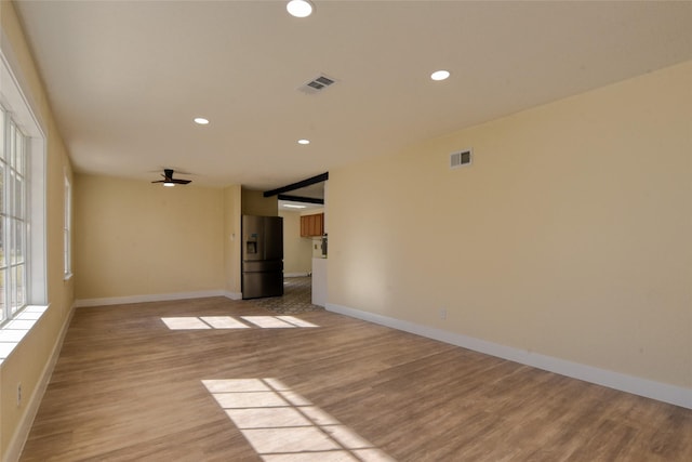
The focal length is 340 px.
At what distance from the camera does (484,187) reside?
151 inches

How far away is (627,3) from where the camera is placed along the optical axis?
1.95m

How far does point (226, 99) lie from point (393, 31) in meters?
1.74

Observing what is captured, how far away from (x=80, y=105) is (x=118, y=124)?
1.73ft

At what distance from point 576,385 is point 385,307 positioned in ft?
8.40

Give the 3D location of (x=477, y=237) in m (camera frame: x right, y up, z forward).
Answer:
(1.51, -0.07, 3.90)

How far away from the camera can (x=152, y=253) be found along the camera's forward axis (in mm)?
7367

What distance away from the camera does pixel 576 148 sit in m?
3.13

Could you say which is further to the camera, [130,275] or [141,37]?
[130,275]

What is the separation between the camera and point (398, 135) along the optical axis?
4301mm

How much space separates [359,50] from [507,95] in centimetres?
157

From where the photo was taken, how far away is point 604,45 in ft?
7.75

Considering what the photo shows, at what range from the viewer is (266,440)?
212 centimetres

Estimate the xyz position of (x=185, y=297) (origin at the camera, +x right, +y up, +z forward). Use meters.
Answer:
(-3.64, -1.49, 7.70)

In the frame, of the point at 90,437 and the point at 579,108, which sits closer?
the point at 90,437

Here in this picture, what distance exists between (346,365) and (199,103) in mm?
2954

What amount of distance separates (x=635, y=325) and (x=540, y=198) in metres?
1.32

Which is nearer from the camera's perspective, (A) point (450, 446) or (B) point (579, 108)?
(A) point (450, 446)

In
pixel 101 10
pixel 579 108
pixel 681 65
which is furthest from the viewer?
pixel 579 108

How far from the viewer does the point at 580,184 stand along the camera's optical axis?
3109mm

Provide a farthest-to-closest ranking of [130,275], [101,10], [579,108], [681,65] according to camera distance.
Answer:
[130,275] > [579,108] > [681,65] > [101,10]

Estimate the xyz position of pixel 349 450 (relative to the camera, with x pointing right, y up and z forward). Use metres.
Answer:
(0.02, -1.31, 2.02)

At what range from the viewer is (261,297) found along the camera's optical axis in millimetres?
7715
